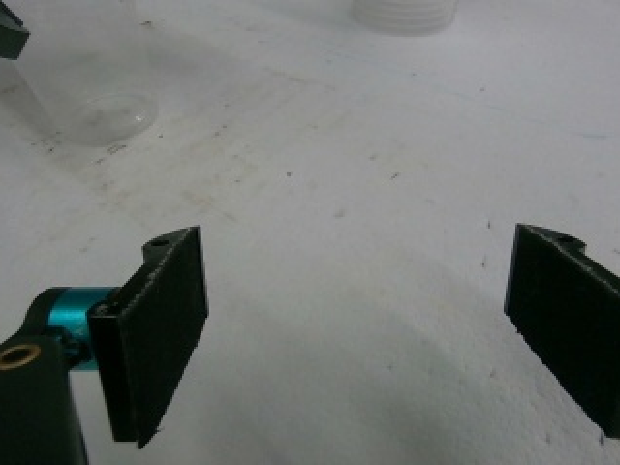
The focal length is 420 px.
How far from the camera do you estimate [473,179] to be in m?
0.17

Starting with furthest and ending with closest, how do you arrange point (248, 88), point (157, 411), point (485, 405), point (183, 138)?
point (248, 88), point (183, 138), point (485, 405), point (157, 411)

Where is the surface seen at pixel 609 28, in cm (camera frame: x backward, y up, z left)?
(-26.8, 13.2, -19.2)

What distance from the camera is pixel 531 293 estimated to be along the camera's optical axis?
9.1cm

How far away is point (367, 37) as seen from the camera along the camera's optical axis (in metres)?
0.27

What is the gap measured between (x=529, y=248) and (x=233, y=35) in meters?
0.24

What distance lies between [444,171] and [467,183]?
11 millimetres

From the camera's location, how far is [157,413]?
0.07m

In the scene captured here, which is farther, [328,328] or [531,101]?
[531,101]

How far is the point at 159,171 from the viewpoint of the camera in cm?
18.2

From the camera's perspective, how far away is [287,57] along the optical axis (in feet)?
0.82

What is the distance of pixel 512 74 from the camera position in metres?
0.23

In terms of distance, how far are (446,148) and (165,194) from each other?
12.3 cm

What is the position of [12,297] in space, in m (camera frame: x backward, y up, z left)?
(-0.140, -0.022, 0.100)

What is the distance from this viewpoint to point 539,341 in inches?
3.49

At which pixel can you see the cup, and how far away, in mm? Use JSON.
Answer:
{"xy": [86, 88], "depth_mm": 179}

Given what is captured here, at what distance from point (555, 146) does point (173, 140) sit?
0.571 ft

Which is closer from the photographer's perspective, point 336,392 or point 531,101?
point 336,392
